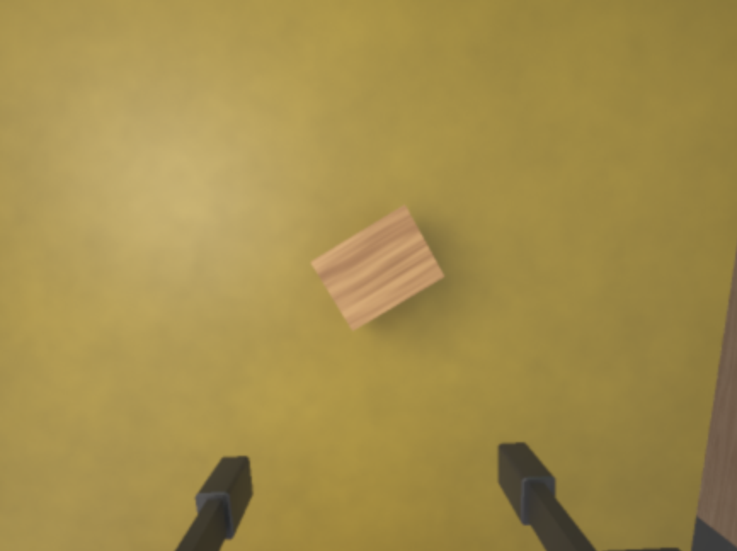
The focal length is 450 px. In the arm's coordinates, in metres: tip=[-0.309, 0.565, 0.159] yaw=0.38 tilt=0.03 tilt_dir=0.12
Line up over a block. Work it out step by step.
Block: pixel (378, 267)
Going straight down, the gripper lands at: (362, 352)
Error right in the picture ≈ 0.010 m
Error up in the picture ≈ 0.057 m
Picture right, in the arm's axes = (cos(yaw), sin(yaw)) = (cos(0.38), sin(0.38)) = (0.929, 0.371)
Picture up, in the arm's axes = (-sin(yaw), cos(yaw)) = (-0.371, 0.929)
Move = error right * picture right + error up * picture up = 0.010 * (0.929, 0.371) + 0.057 * (-0.371, 0.929) = (-0.012, 0.057) m
Goal = tip + move = (-0.309, 0.565) + (-0.012, 0.057) = (-0.321, 0.622) m
Distance to move = sqrt((-0.012)^2 + 0.057^2) = 0.058 m
Lined up before moving (within 0.02 m)? 0.058 >= 0.02, so no
